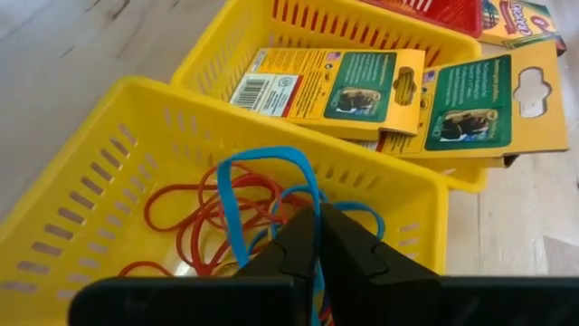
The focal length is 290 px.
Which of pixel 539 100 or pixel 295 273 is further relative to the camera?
pixel 539 100

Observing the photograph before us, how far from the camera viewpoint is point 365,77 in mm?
179

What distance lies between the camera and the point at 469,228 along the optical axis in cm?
18.3

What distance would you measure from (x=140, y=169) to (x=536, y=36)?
0.360m

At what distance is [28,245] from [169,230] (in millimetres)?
58

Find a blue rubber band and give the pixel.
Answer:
(234,212)

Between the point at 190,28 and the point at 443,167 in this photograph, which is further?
the point at 190,28

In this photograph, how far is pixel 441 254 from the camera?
0.369 feet

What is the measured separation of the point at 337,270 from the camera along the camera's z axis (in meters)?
0.078

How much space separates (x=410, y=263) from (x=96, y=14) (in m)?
0.289

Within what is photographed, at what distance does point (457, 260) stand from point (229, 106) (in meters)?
0.156

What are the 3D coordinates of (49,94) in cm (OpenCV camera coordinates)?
(-16.1, -4.7, 19.2)

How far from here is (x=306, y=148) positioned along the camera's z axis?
0.136 m

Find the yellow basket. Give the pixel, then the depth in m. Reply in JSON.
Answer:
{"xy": [108, 163], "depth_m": 0.133}

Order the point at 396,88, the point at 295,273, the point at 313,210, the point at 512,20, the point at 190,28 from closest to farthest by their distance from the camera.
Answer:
the point at 295,273 → the point at 313,210 → the point at 396,88 → the point at 190,28 → the point at 512,20

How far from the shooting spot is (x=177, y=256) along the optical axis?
0.152 m

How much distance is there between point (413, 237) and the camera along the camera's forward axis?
0.129m

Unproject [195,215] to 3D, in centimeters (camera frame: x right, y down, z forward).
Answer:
(-5.2, 2.7, 15.8)

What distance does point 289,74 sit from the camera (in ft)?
0.647
